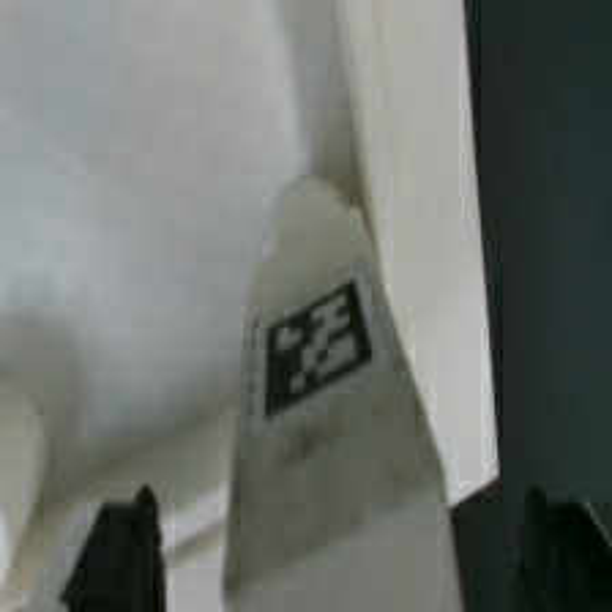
Question: Depth to the spot at (200,468), please. [cm] Roughly is fine. Digits only.
Answer: 14

Question: Depth to the spot at (45,129), please. [cm] Roughly is fine. Digits only.
Answer: 13

Question: Depth to the spot at (282,228), please. [cm] Roughly is fine. Digits only.
Answer: 13

Question: Depth to the spot at (214,69), please. [cm] Roughly is fine. Digits only.
Answer: 13

Question: Depth to the spot at (58,121), please. [cm] Roughly is fine. Digits only.
Answer: 13

Question: Depth to the spot at (12,424), please. [cm] Roughly is fine. Digits only.
Answer: 14

Question: Has the spot at (498,307) got more than 7 cm of space between it and the camera? Reply YES or NO.
Answer: YES

Question: What distance separates the spot at (45,129) from the spot at (498,307)? [cm] Roughly is fine. Digits only.
Answer: 15

